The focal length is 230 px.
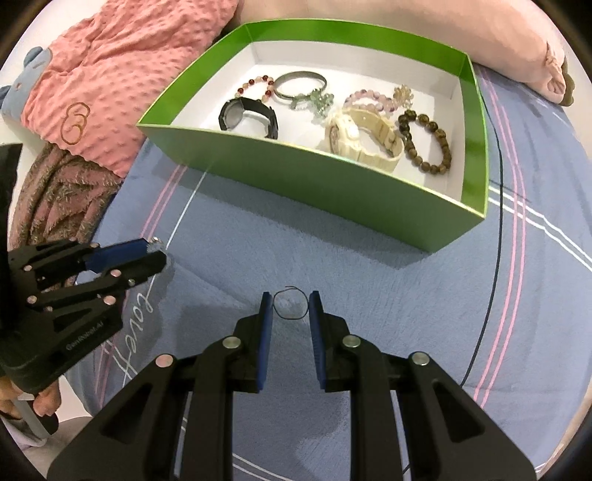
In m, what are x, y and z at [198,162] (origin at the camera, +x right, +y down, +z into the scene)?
(-0.090, -0.075, 0.196)

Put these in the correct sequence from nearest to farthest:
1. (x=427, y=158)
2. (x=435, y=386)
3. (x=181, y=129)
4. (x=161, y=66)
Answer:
(x=435, y=386)
(x=181, y=129)
(x=427, y=158)
(x=161, y=66)

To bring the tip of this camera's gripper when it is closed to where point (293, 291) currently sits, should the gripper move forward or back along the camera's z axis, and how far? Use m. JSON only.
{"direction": "forward", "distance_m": 0.034}

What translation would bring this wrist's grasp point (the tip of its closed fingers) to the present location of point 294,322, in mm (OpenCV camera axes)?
(0, 22, 27)

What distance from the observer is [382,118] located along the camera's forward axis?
0.539 feet

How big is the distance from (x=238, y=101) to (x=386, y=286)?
8.60 inches

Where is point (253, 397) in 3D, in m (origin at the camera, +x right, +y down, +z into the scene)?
(-0.030, 0.120, 0.144)

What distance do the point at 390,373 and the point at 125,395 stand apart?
89mm

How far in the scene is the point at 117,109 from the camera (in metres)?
0.190

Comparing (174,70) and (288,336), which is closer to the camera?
(288,336)

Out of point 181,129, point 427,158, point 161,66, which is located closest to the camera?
point 181,129

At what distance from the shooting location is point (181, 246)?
19.3 centimetres

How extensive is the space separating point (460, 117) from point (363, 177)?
0.482 ft

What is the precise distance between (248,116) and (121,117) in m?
0.174

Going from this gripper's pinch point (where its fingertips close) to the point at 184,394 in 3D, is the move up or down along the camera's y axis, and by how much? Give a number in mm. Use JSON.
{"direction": "down", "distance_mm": 20}

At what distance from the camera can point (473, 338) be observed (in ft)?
0.404

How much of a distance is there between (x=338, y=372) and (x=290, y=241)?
117 mm

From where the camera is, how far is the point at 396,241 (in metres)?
0.158

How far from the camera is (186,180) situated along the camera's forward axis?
8.44 inches

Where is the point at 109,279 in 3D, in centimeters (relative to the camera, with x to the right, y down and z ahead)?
(-10.6, 2.2, 10.0)

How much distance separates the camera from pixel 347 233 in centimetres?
16.7

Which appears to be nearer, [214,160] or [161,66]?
[214,160]

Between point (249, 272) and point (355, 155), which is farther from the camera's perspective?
point (249, 272)

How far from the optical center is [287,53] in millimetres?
223

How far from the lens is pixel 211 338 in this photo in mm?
163

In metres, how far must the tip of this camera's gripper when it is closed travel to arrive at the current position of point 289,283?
0.036

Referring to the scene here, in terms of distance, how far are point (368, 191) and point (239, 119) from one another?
0.573ft
